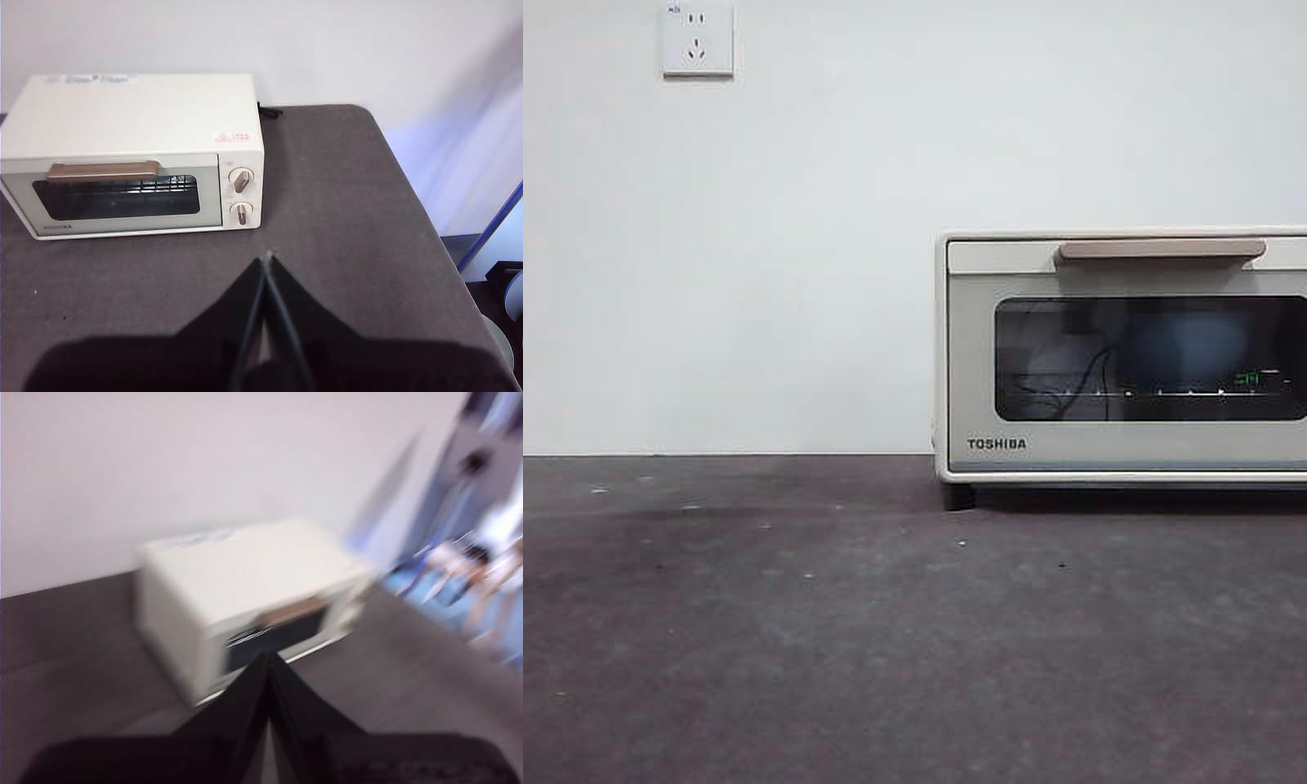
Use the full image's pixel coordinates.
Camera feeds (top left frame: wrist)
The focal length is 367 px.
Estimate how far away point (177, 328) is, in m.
0.530
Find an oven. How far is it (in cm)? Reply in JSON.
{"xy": [135, 156], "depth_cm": 48.0}
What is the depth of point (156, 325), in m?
0.532
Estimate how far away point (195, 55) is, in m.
0.804
